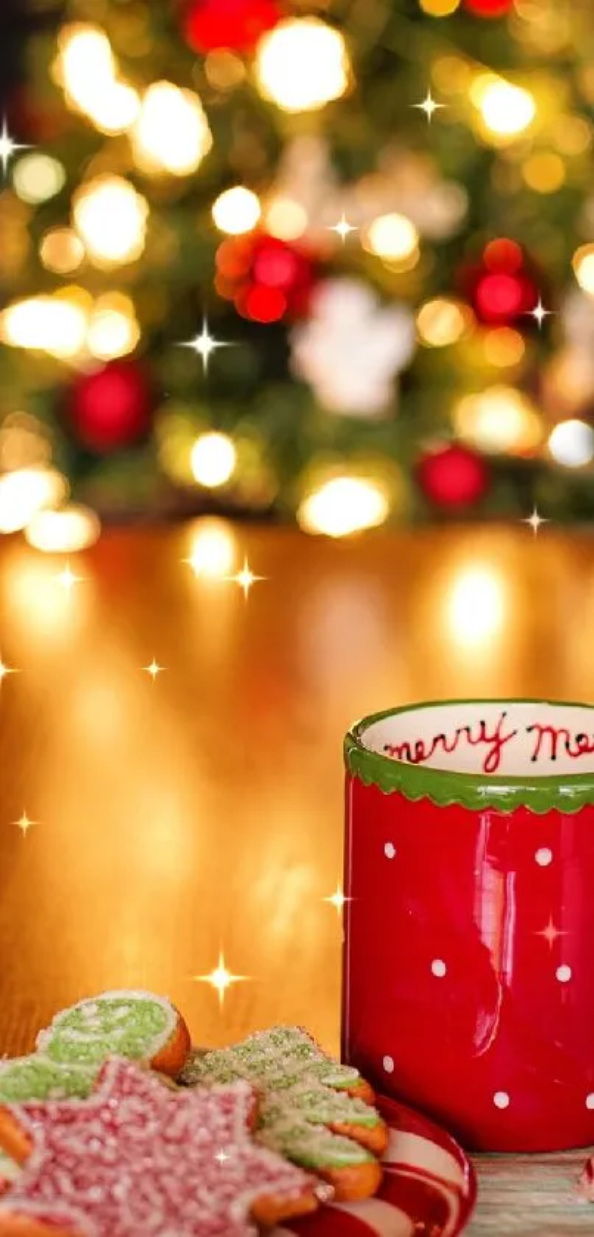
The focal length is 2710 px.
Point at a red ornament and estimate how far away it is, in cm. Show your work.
Pixel: (264, 277)
Opposite edges: (217, 257), (310, 295)
Size in pixels = sqrt((310 - 217)^2 + (295 - 257)^2) = 100 px
Physical size ≈ 6.7 cm
Depth = focal length * physical size / size in pixels = 2710 * 6.7 / 100 = 181.6 cm
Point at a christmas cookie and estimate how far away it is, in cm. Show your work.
Pixel: (304, 1106)
Opposite edges: (233, 1046), (381, 1169)
Size in pixels = sqrt((381 - 233)^2 + (1169 - 1046)^2) = 192 px
Physical size ≈ 5.6 cm
Depth = focal length * physical size / size in pixels = 2710 * 5.6 / 192 = 79.0 cm
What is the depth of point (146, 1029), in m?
0.806
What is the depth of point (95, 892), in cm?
96.1
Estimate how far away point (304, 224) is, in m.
1.815
